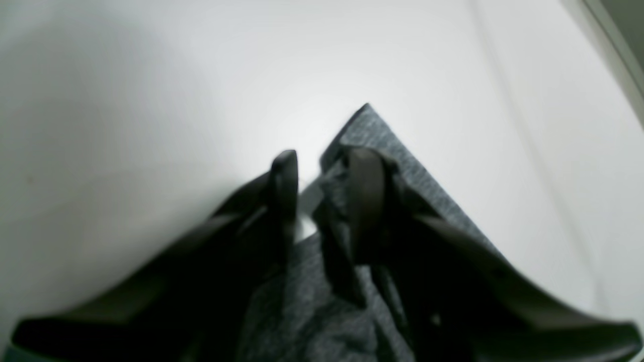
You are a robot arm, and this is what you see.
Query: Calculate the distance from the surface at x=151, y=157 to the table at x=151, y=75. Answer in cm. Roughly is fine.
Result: 4
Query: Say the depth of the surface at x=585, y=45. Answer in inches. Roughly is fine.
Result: 12
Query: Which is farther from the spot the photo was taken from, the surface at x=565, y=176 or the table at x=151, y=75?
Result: surface at x=565, y=176
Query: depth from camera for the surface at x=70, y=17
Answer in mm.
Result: 128
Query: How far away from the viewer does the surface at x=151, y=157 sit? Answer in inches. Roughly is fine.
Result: 5
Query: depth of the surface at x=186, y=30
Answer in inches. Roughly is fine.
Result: 6
